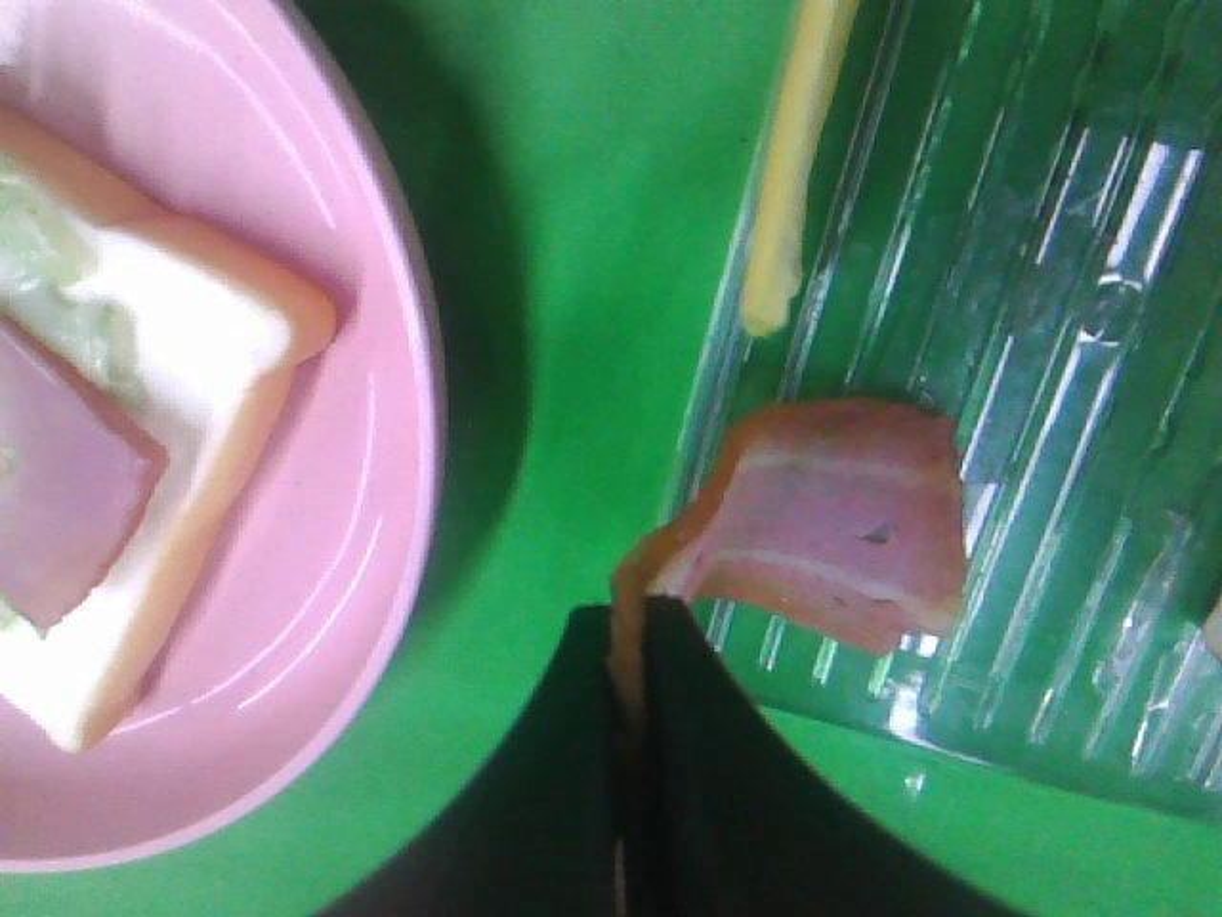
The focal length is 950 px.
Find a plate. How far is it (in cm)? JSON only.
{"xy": [214, 104], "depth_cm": 17.6}
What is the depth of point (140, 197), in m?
0.179
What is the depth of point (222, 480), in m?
0.181
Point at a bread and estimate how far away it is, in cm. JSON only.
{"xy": [222, 319], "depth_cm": 16.6}
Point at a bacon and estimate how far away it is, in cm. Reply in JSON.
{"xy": [825, 520], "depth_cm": 17.7}
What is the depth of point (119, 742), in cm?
20.9
